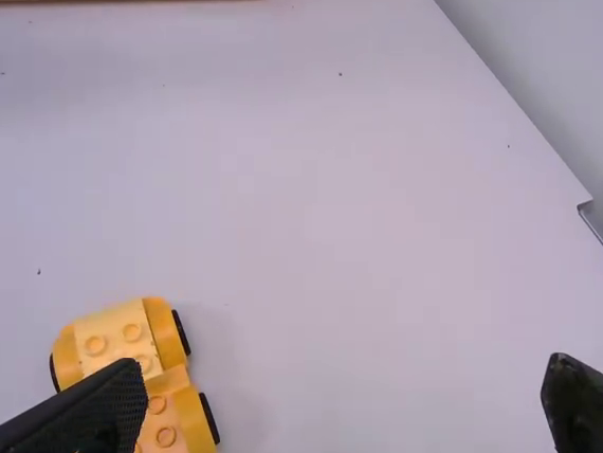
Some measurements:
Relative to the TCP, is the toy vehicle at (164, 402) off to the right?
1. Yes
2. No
2.

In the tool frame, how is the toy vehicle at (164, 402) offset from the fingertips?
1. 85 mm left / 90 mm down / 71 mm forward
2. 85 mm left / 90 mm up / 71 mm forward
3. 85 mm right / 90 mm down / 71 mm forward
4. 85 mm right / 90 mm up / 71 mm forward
1.

